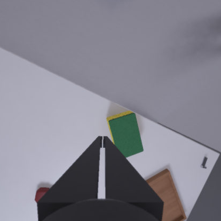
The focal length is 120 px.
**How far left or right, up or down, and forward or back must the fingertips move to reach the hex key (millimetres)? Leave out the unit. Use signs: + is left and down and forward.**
(-294, +162, +165)

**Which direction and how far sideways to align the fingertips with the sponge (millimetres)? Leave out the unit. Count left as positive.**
-50

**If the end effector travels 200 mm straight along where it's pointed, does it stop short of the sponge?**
no

